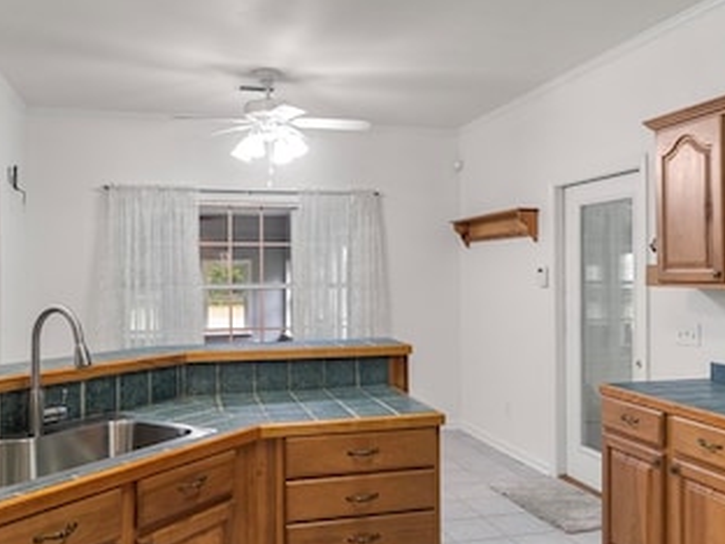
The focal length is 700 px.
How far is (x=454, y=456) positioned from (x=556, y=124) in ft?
8.43

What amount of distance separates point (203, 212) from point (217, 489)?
12.7 ft

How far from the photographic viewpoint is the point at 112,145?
218 inches

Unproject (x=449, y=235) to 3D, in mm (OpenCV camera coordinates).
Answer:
(782, -326, 6316)

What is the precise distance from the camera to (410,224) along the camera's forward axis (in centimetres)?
621

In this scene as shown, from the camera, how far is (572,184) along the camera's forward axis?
15.2 ft

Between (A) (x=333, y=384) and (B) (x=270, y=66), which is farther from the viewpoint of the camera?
(B) (x=270, y=66)

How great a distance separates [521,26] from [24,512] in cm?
321

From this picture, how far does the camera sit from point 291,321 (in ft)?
19.3

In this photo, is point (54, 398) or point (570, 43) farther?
point (570, 43)

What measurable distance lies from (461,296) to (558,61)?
99.8 inches

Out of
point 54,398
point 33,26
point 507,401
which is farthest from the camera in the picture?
point 507,401

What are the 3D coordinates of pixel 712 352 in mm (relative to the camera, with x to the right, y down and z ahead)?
(1670, 381, 3368)

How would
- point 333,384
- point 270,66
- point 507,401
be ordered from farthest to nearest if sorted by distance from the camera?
point 507,401 > point 270,66 > point 333,384

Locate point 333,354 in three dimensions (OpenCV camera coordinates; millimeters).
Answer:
(-126, 357, 3056)

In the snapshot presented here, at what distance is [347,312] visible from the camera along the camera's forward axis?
5964 mm

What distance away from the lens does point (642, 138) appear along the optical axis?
3.86 m

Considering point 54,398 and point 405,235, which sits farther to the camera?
point 405,235

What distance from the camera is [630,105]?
3966 millimetres

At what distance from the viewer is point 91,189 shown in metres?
5.49

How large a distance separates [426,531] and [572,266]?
262cm

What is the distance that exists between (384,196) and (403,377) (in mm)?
3169

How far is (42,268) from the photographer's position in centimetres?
541
